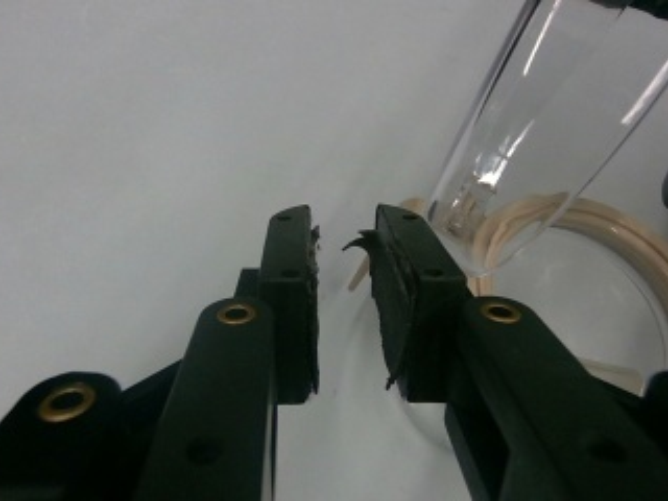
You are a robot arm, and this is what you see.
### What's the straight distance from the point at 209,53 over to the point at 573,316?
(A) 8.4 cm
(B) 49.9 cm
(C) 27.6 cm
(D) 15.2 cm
(C) 27.6 cm

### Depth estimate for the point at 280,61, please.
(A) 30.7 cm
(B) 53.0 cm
(A) 30.7 cm

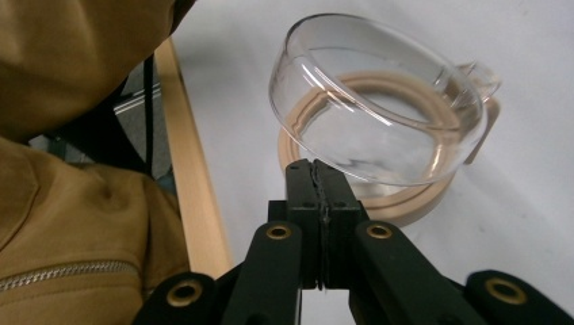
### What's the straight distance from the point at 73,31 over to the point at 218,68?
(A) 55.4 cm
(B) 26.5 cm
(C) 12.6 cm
(C) 12.6 cm

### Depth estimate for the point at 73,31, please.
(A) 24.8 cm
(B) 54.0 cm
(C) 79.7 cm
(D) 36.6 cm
(A) 24.8 cm

